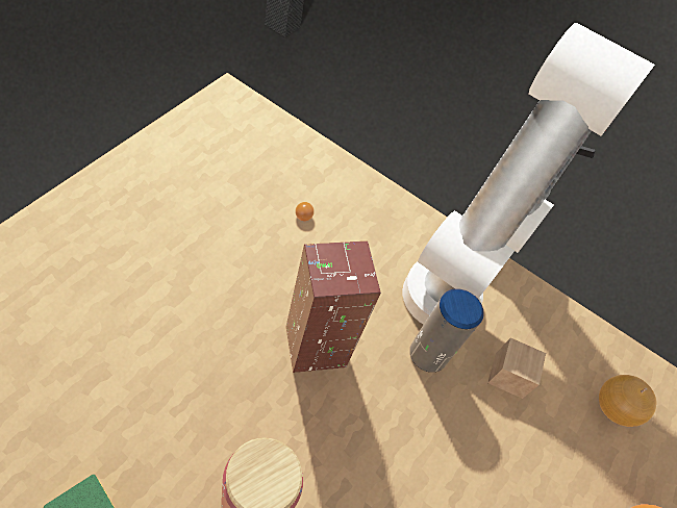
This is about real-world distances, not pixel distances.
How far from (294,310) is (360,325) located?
92 millimetres

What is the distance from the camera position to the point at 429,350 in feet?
2.41

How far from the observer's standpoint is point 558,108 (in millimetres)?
635

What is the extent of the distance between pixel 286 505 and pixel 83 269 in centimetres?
44.2

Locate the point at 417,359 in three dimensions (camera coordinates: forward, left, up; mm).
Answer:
(769, -102, -138)

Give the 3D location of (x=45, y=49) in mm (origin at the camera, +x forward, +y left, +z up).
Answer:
(2349, 1191, 831)

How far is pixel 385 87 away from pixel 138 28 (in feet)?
3.61

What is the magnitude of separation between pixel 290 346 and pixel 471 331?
228 millimetres

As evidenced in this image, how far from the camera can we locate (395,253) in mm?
882

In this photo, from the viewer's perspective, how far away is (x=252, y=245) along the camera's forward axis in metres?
0.84

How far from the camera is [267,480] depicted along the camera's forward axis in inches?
20.87

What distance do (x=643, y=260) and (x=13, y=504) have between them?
7.329 feet

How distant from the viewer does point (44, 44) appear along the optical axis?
2.37m

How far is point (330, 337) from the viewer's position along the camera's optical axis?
2.220 ft

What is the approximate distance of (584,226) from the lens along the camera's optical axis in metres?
2.31

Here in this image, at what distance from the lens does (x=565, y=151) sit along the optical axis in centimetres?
65.5

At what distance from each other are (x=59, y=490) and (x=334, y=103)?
206.0cm

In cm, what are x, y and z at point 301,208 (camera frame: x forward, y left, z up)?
(86.5, 5.5, 6.6)
